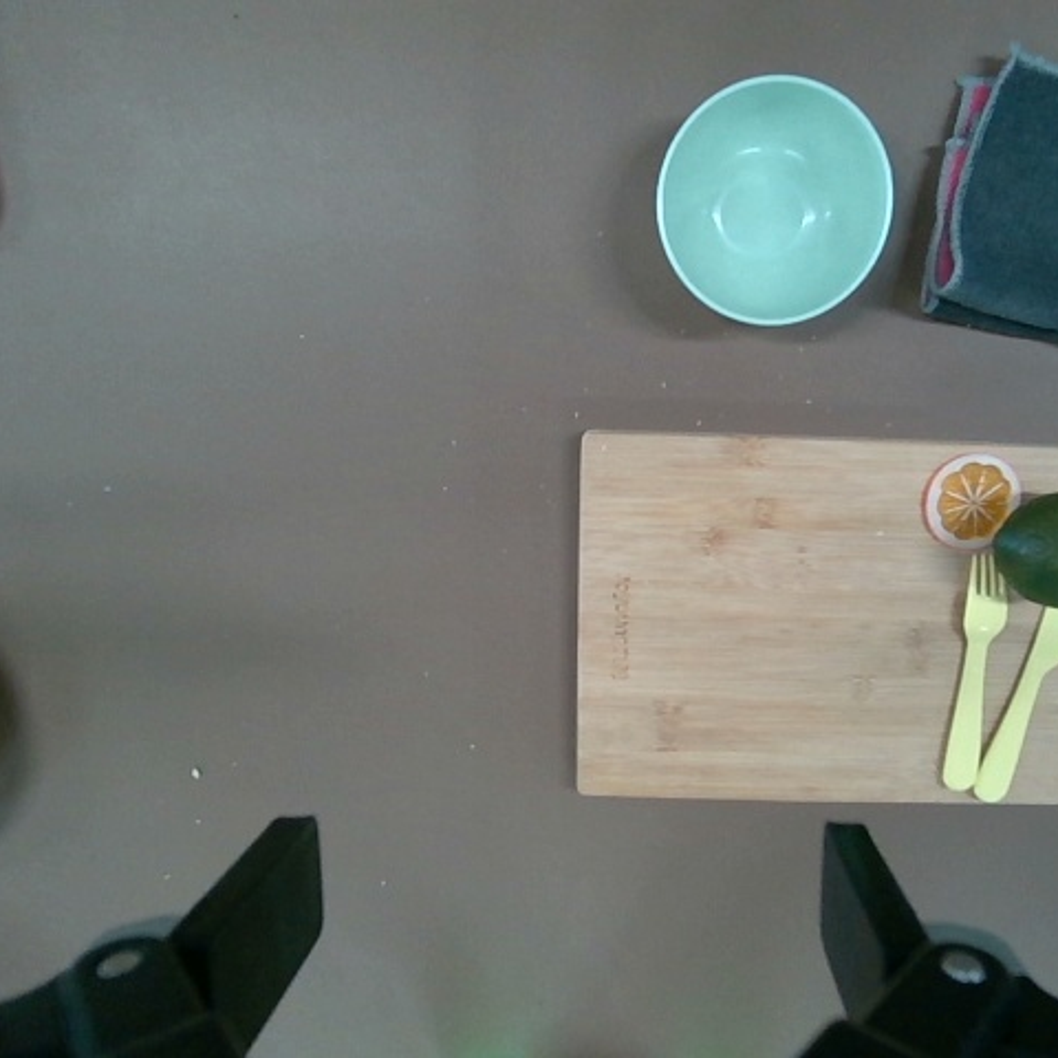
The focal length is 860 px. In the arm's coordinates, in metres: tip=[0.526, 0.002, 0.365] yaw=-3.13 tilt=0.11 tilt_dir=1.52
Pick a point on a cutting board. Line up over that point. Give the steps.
Cutting board: pixel (770, 600)
Spot straight below the gripper: (615, 499)
Gap right in the picture: about 0.094 m
Gap up in the picture: about -0.064 m
Picture right, in the arm's axes = (cos(yaw), sin(yaw)) = (cos(-3.13), sin(-3.13)) = (-1.000, -0.012)
Picture up, in the arm's axes = (-sin(yaw), cos(yaw)) = (0.012, -1.000)
Move = gap right * picture right + gap up * picture up = 0.094 * (-1.000, -0.012) + (-0.064) * (0.012, -1.000) = (-0.095, 0.063) m
Goal = tip + move = (0.526, 0.002) + (-0.095, 0.063) = (0.431, 0.065) m
Length of the move = sqrt((-0.095)^2 + 0.063^2) = 0.114 m
Lined up before the move (within 0.02 m)? 0.114 >= 0.02, so no
